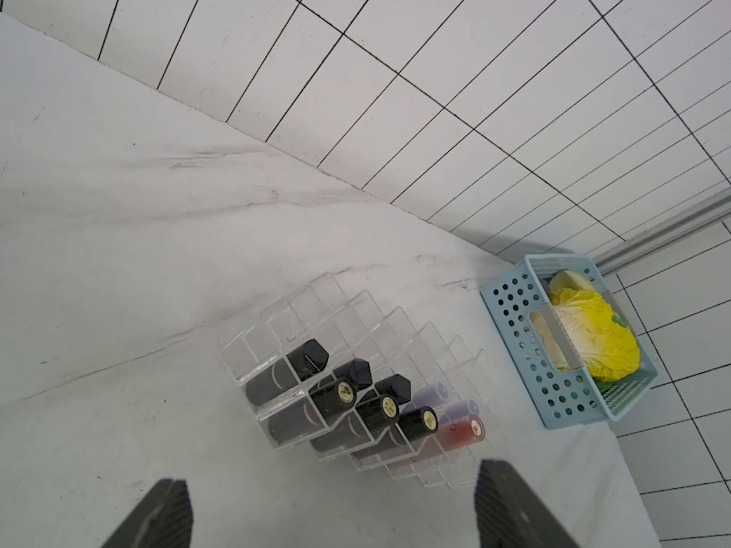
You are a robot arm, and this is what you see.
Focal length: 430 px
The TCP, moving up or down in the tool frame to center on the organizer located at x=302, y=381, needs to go 11.5 centimeters down.
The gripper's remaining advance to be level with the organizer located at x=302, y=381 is 15.6 centimeters.
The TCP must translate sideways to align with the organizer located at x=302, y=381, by 0.4 centimeters to the left.
